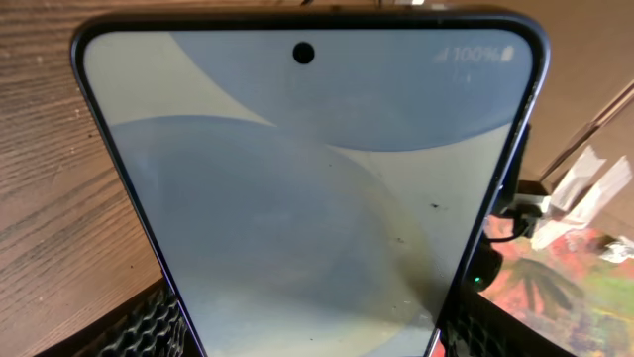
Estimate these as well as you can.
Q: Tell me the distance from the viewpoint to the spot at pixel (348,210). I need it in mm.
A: 68 millimeters
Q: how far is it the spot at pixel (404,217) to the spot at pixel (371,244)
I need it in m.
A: 0.010 meters
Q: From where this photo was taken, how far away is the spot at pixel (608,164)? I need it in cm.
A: 75.7 centimeters
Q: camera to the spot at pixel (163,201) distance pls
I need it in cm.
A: 6.7 centimeters
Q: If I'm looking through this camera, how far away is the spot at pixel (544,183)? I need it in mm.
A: 850 millimeters
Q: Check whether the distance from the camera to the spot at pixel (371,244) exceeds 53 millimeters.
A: yep
